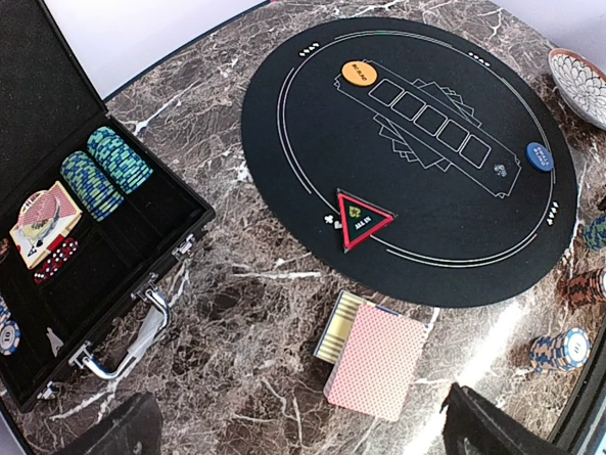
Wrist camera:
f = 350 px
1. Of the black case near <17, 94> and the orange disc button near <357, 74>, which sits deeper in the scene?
The orange disc button
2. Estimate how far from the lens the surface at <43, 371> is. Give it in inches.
9.8 inches
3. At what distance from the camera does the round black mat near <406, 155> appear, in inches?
15.7 inches
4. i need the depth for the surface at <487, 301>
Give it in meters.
0.332 meters
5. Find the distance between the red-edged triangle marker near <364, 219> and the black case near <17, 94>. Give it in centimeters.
41.1 centimeters
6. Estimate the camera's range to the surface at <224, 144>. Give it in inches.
15.7 inches
